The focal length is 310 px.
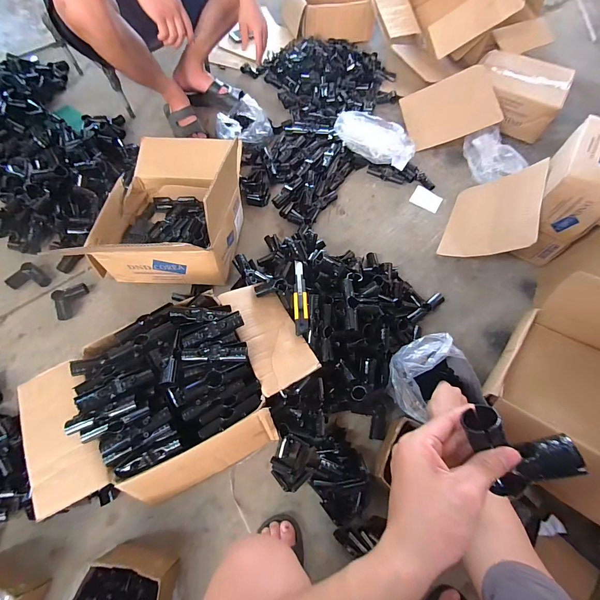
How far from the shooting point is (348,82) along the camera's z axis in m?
1.301

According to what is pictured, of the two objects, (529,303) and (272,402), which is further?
(529,303)

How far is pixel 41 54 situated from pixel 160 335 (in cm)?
148.5

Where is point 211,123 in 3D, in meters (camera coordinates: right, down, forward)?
(-0.350, -0.698, 1.222)

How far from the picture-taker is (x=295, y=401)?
2.223 feet

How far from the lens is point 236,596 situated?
30.2cm

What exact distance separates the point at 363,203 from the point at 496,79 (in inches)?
27.77

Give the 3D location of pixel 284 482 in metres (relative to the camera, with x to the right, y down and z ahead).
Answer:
(-0.034, 0.395, 0.668)

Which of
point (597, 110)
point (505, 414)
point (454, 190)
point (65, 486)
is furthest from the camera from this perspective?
point (597, 110)

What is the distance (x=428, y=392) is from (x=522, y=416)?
0.180 m

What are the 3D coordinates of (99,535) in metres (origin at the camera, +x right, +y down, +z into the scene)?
(-0.423, 0.495, 0.651)

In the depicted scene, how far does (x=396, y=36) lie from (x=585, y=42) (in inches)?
49.06

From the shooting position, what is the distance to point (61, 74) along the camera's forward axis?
1.249 meters

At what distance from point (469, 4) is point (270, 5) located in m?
0.940

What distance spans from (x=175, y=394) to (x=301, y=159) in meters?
0.869

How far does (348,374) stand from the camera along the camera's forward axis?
2.310 feet

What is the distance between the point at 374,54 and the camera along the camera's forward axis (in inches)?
55.78

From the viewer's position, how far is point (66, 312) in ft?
2.726

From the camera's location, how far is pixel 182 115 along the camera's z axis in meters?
1.137

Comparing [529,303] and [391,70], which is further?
[391,70]

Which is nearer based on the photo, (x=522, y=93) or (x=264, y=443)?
(x=264, y=443)

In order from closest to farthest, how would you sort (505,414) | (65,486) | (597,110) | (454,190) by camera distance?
(65,486) → (505,414) → (454,190) → (597,110)

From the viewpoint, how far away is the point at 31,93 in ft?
3.820
